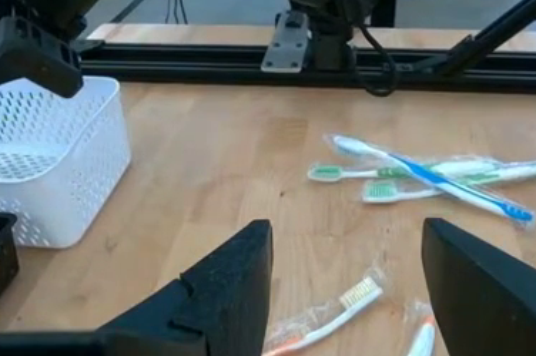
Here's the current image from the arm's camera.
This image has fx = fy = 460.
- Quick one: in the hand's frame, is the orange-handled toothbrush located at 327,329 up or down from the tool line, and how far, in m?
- Go 0.163 m down.
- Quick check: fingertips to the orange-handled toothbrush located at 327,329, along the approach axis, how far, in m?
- Still 0.156 m.
